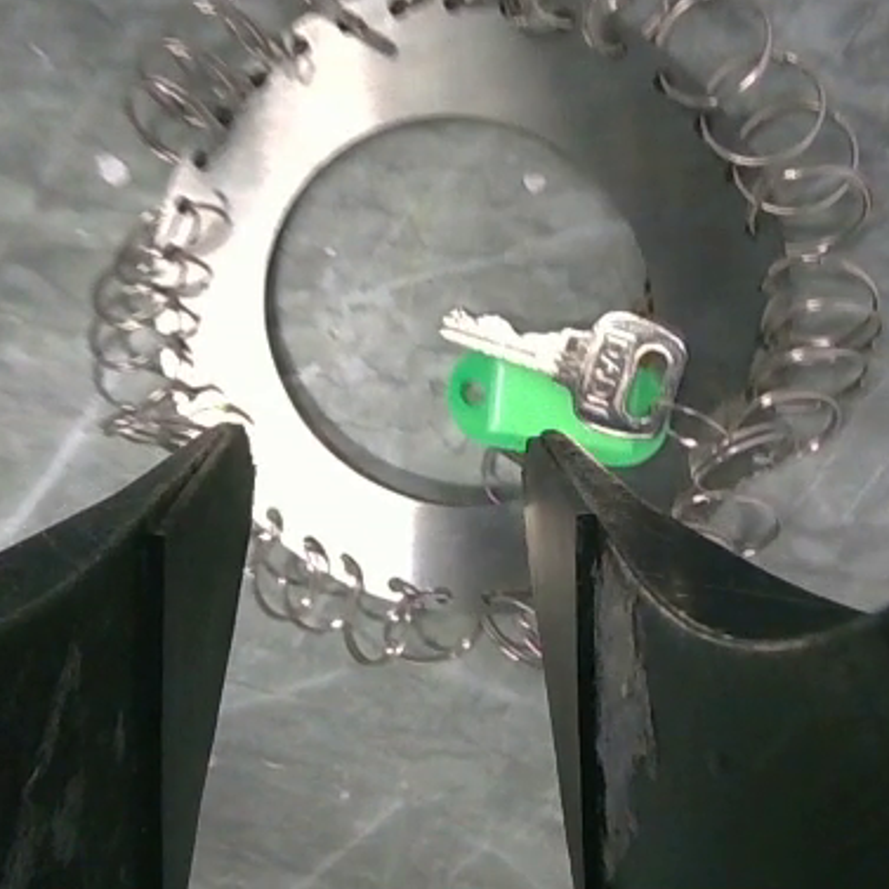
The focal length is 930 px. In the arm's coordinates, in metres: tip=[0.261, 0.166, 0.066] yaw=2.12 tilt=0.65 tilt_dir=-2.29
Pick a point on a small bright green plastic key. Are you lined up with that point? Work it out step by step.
Small bright green plastic key: at (503, 404)
Going straight down, the gripper lands at: (468, 340)
Offset right in the picture ≈ 0.008 m
Offset up in the picture ≈ -0.013 m
Picture right, in the arm's axes = (cos(yaw), sin(yaw)) = (cos(2.12), sin(2.12)) = (-0.522, 0.853)
Picture up, in the arm's axes = (-sin(yaw), cos(yaw)) = (-0.853, -0.522)
Move = offset right · picture right + offset up · picture up = 0.008 · (-0.522, 0.853) + (-0.013) · (-0.853, -0.522) = (0.007, 0.014) m
Goal = tip + move = (0.261, 0.166) + (0.007, 0.014) = (0.268, 0.180) m
Distance to move = √(0.007² + 0.014²) = 0.016 m
Lined up (within 0.02 m)? 0.016 < 0.02, so yes
